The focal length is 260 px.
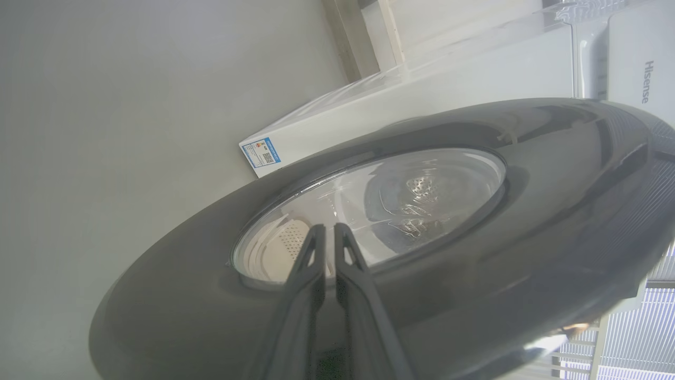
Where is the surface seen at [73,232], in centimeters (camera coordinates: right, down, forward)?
(-42.1, 7.7, 38.5)

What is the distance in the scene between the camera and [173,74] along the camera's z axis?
0.55 meters

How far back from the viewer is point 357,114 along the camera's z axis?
485 mm

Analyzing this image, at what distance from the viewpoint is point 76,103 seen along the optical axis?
0.40 m

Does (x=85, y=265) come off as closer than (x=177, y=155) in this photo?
Yes

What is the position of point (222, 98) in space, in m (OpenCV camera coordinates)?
(-0.299, -0.221, 0.659)

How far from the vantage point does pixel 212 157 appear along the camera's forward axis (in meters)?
0.62

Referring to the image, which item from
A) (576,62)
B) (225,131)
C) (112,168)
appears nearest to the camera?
(576,62)

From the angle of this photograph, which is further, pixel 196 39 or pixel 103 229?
pixel 196 39

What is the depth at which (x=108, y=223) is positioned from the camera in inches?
16.87

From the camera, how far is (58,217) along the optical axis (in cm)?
37.1

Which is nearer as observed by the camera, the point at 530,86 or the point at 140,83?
the point at 530,86

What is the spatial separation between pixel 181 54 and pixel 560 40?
2.306 feet

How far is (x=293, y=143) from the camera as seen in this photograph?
58.0 centimetres

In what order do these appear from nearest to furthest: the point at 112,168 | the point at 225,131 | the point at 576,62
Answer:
the point at 576,62
the point at 112,168
the point at 225,131

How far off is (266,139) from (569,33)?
563mm

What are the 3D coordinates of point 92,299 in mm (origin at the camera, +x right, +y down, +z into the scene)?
(-401, 188, 397)

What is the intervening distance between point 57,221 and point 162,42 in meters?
0.40

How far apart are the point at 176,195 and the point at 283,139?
259mm

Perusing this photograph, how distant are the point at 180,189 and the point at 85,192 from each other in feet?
0.53

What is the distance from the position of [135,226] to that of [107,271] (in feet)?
0.28

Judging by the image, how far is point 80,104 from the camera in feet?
1.33

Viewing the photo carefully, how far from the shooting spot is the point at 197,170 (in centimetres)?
58.6
